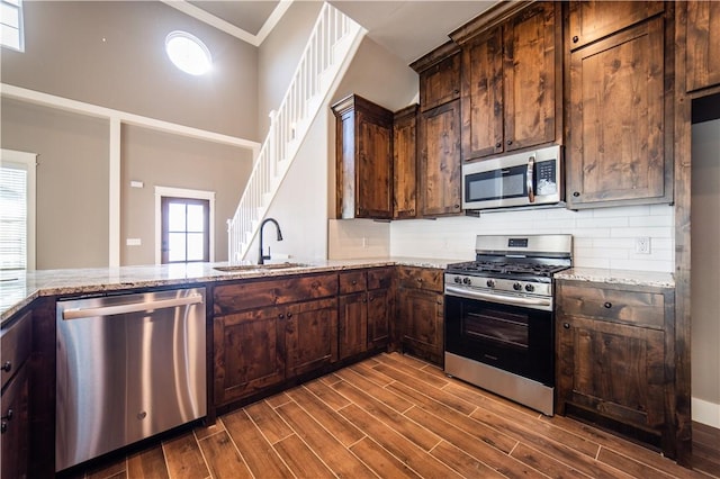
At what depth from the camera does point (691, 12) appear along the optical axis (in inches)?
62.4

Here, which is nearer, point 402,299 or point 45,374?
point 45,374

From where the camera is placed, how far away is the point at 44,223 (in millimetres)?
4750

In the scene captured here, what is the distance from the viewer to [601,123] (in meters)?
1.99

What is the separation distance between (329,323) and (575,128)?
242 centimetres

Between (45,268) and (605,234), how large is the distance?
7.49 m

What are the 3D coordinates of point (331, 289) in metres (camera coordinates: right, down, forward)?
(-0.25, 0.44, 2.57)

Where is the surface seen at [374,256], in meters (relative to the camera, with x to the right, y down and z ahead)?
(0.18, 0.22, 3.71)

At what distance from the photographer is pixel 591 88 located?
6.65ft

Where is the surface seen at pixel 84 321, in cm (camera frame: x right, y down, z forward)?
(-138, 41, 147)

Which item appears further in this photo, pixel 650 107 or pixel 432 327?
pixel 432 327

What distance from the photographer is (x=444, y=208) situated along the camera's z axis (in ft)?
9.83

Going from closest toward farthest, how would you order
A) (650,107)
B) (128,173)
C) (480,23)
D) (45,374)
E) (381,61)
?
(45,374) → (650,107) → (480,23) → (381,61) → (128,173)

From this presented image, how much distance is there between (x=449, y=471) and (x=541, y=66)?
9.12 ft

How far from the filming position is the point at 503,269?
2.30 metres

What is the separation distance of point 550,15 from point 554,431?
291 cm

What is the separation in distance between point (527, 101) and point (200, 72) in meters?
6.79

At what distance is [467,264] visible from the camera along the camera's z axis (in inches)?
104

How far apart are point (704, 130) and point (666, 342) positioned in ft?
4.52

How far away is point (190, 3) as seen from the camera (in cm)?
602

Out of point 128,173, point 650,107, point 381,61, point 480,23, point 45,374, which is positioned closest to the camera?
point 45,374

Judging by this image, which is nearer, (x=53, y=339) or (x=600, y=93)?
(x=53, y=339)

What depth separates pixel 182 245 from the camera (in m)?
6.30
